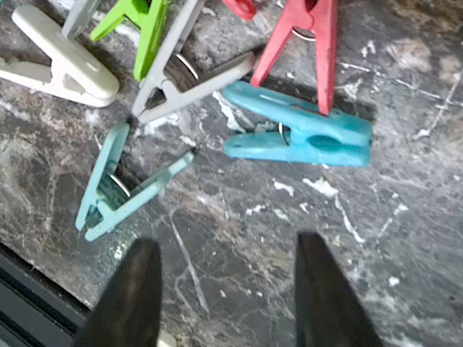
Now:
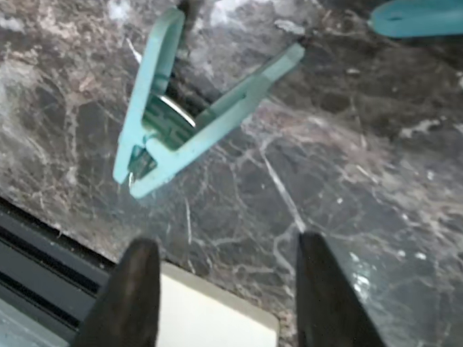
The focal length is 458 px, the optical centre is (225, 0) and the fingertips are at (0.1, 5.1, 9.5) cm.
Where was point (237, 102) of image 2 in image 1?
[154, 183]
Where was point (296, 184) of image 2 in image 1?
[189, 240]
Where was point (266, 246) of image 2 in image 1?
[170, 283]
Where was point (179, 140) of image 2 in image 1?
[118, 204]
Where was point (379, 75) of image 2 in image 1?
[234, 175]
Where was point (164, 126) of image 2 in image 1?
[111, 194]
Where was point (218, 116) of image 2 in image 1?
[143, 190]
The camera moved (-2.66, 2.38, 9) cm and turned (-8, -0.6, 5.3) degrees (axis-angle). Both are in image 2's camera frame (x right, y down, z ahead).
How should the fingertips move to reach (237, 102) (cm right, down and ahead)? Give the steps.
Match in image 1: (154, 183)
Lens distortion: small
With the camera's turn undone = (154, 183) rotated by (8, 0.6, -5.3) degrees = (175, 117)
Parallax in x = 175 - 237 = -62 px
Pixels from centre = 175 - 225 = -50 px
Depth = (focal length * move right - pixels from centre * move ahead) / parallax = (458 * (-2.66) - (-50) * 9) / (-62) = (-1218.28 - (-450)) / (-62) = -768.28 / (-62) = 12.4 cm
Right of the camera ~ 0.3 cm
Down from the camera ~ 2.6 cm
From the fingertips = (right, down, depth) - fingertips = (0.3, 2.6, 12.4) - (0.1, 5.1, 9.5) = (0.2, -2.5, 2.9) cm
If I closed now, would that point be between the fingertips? no
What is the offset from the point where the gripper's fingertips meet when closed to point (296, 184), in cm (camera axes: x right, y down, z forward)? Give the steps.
Match in image 1: (189, 240)
Lens distortion: small
With the camera's turn undone = (189, 240) rotated by (8, 0.6, -5.3) degrees = (214, 165)
Parallax in x = 214 - 296 = -82 px
Pixels from centre = 214 - 225 = -11 px
Depth = (focal length * move right - pixels from centre * move ahead) / parallax = (458 * (-2.66) - (-11) * 9) / (-82) = (-1218.28 - (-99)) / (-82) = -1119.28 / (-82) = 13.6 cm
Right of the camera ~ 2.1 cm
Down from the camera ~ 5.1 cm
From the fingertips = (right, down, depth) - fingertips = (2.1, 5.1, 13.6) - (0.1, 5.1, 9.5) = (2.0, 0.0, 4.1) cm
If I closed now, would that point be between the fingertips? no
